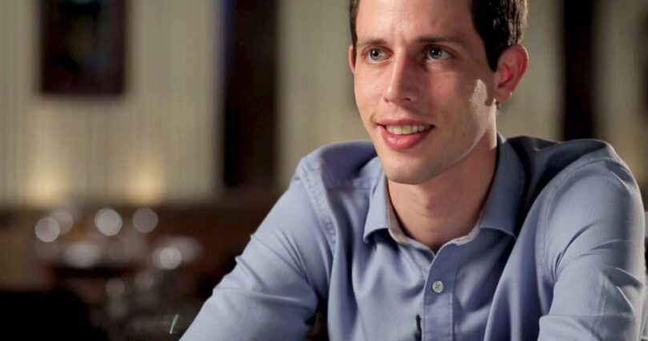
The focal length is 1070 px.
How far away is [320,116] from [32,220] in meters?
2.72

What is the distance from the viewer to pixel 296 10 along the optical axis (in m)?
8.41

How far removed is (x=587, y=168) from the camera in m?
1.52

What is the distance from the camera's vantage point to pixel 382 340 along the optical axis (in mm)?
1588

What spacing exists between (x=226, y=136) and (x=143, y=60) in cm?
91

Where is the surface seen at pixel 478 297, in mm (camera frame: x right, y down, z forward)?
(223, 183, 1534)

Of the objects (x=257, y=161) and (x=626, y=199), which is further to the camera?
(x=257, y=161)

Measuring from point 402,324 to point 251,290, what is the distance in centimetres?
24

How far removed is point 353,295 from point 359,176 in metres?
0.20

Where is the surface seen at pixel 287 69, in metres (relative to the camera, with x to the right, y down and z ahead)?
(-0.29, -0.79, 8.34)

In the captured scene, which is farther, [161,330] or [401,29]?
[161,330]

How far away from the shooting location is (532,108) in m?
10.3

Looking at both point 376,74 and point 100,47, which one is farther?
point 100,47

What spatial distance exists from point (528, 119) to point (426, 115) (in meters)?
9.06

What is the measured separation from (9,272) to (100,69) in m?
1.56

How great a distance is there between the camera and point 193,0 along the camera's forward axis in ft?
25.4

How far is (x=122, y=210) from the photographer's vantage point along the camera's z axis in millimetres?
7229

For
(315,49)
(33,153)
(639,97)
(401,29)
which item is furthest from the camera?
(639,97)

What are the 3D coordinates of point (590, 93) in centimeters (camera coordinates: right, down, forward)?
(264, -76, 1053)

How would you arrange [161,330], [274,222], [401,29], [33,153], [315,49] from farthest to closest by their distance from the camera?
1. [315,49]
2. [33,153]
3. [161,330]
4. [274,222]
5. [401,29]

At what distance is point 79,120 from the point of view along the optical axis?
7.21 meters

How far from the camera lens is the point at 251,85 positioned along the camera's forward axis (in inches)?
316

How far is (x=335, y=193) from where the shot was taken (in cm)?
169
